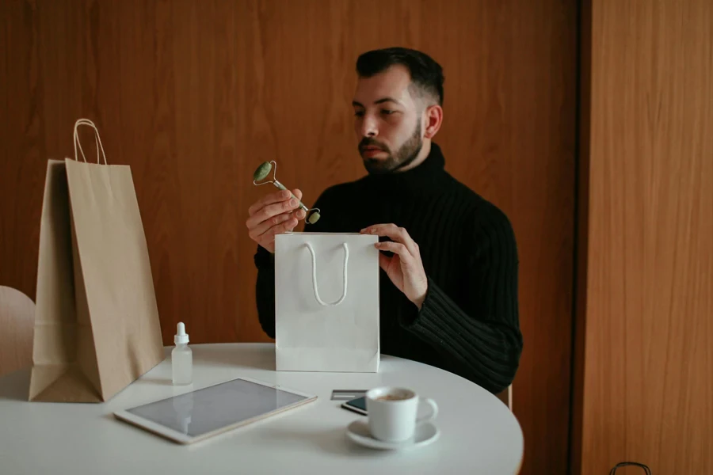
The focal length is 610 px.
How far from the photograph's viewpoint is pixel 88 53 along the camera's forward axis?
6.86 feet

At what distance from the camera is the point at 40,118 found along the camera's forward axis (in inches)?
83.8

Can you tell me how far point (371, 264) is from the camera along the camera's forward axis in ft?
3.70

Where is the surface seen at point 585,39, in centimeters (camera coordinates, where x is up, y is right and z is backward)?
(60, 69, -184)

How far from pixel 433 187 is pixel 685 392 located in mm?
941

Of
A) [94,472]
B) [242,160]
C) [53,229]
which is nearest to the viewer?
[94,472]

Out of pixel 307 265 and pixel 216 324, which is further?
pixel 216 324

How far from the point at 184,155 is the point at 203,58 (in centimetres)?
33

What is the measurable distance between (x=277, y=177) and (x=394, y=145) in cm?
59

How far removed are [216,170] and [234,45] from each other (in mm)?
421

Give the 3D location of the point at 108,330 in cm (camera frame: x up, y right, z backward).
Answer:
(-16, -42, -104)

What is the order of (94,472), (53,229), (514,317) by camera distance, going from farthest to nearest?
(514,317) > (53,229) > (94,472)

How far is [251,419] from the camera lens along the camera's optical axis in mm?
892

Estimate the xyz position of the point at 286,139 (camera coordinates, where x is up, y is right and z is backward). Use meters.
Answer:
(0.33, -0.23, -2.05)

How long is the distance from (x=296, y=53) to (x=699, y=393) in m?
1.60

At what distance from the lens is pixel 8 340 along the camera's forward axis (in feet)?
4.81

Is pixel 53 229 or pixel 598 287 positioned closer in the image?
pixel 53 229

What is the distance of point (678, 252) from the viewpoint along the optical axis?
5.70 feet

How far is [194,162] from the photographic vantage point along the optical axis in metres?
2.09

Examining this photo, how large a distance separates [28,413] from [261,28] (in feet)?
4.81

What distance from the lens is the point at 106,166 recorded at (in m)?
1.14

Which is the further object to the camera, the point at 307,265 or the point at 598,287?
the point at 598,287

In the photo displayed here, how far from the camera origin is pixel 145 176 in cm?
211
